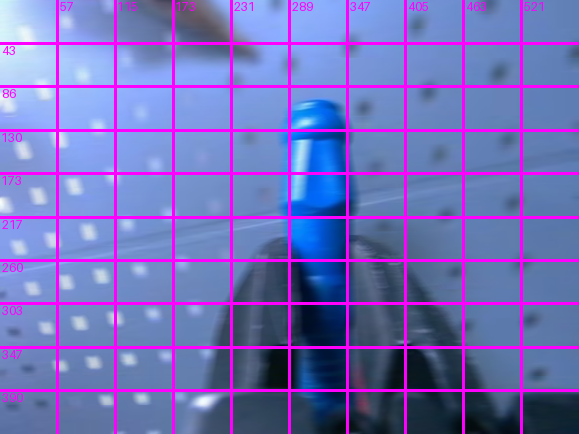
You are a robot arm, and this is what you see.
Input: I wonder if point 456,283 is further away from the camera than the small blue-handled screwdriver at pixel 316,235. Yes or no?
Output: yes
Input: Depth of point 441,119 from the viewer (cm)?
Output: 12.9 centimetres
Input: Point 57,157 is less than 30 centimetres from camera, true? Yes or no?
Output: yes
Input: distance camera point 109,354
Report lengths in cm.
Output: 17.2 centimetres
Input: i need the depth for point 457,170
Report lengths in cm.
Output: 13.2 centimetres
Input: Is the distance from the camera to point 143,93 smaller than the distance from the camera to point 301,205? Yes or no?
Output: no
